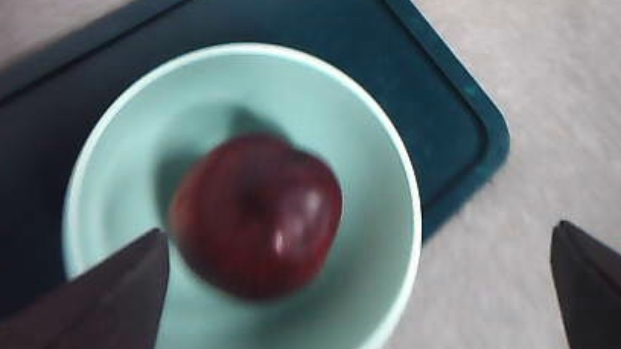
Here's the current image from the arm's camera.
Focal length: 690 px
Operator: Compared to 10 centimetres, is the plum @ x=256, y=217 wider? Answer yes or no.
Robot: no
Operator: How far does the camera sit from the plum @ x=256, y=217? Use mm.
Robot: 240 millimetres
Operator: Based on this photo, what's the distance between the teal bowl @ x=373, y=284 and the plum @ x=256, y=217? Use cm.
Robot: 5.2 centimetres
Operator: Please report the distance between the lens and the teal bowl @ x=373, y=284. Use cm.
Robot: 25.7 centimetres
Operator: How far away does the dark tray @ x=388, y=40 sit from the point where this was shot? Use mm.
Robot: 347 millimetres
